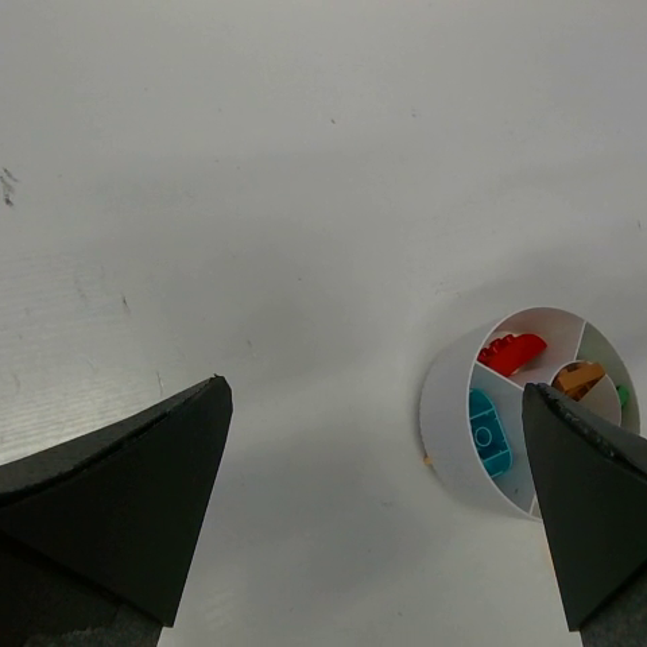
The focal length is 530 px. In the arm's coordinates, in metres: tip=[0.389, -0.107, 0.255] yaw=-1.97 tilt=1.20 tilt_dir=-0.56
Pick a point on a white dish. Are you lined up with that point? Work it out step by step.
White dish: at (441, 425)
Spot straight below the gripper: (252, 443)
Offset right in the picture ≈ 0.119 m
Offset up in the picture ≈ 0.014 m
Picture right, in the arm's axes = (cos(yaw), sin(yaw)) = (cos(-1.97), sin(-1.97)) = (-0.389, -0.921)
Picture up, in the arm's axes = (-sin(yaw), cos(yaw)) = (0.921, -0.389)
Move = offset right × picture right + offset up × picture up = 0.119 × (-0.389, -0.921) + 0.014 × (0.921, -0.389) = (-0.033, -0.115) m
New position = tip + move = (0.389, -0.107) + (-0.033, -0.115) = (0.356, -0.222) m
Length of the move = √((-0.033)² + (-0.115)²) = 0.120 m
Lined up (within 0.02 m)? 0.120 ≥ 0.02, so no
